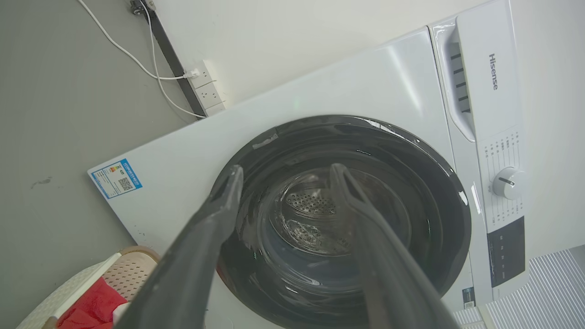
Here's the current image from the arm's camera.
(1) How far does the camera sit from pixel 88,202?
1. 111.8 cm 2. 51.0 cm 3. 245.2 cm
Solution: 2
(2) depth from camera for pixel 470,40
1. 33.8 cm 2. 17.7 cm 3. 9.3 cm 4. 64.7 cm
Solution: 1
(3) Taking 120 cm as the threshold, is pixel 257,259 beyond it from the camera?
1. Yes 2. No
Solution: 2
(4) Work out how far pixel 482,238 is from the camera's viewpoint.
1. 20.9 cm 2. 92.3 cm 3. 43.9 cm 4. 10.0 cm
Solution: 3
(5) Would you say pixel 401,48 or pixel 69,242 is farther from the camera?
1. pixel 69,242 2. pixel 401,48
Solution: 1
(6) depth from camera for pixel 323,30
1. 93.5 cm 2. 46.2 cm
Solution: 1
